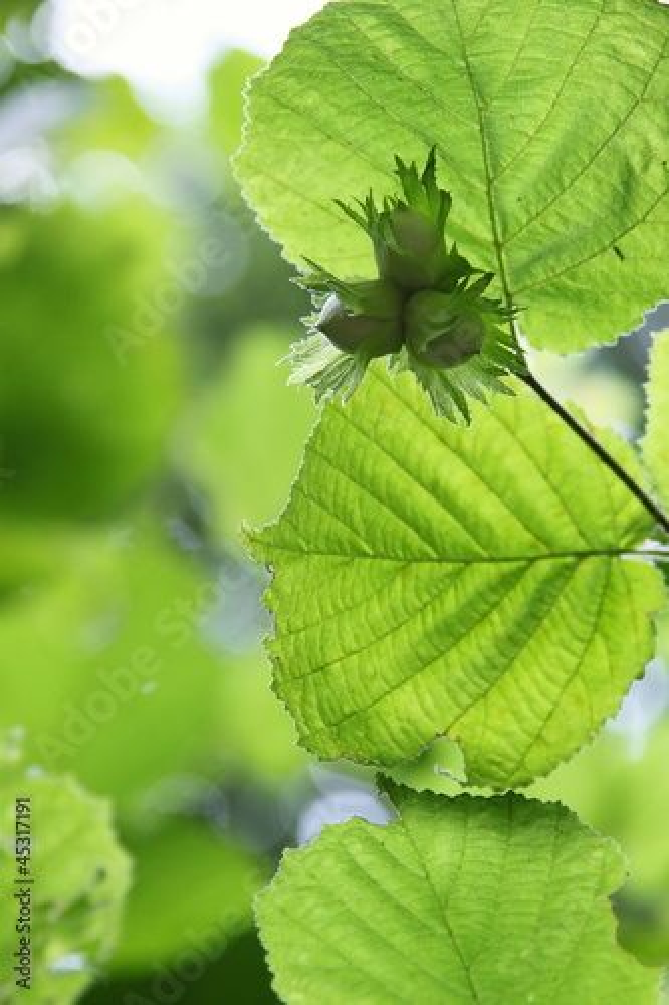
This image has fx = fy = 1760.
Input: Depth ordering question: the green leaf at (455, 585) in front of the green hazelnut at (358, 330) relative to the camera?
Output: no
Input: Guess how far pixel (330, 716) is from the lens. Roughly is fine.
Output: Close to 35 centimeters.
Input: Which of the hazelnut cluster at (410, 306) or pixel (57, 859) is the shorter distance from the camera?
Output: The hazelnut cluster at (410, 306), it seems.
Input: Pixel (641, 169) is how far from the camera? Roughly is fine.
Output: I'd say 34 centimeters.
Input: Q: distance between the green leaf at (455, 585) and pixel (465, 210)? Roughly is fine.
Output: My estimate is 8 centimeters.
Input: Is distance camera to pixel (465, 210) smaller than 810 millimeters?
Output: yes
